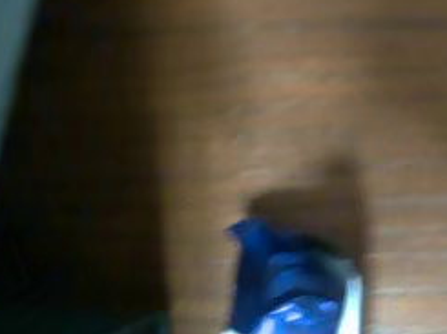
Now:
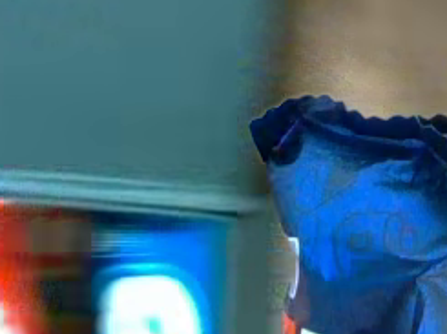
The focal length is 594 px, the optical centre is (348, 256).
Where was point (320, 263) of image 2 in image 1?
moved
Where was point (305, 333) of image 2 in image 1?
moved
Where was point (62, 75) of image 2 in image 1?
out of view
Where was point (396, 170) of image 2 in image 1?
moved
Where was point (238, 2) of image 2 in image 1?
out of view
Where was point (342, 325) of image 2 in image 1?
moved
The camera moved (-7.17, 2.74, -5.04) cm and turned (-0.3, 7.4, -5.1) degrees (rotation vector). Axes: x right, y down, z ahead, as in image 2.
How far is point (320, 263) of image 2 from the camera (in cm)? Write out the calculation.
In image 1: it moved, so can't triangulate
Depth by eye: about 6.8 cm
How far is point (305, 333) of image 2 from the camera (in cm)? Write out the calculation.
In image 1: it moved, so can't triangulate
Depth by eye: about 7.0 cm
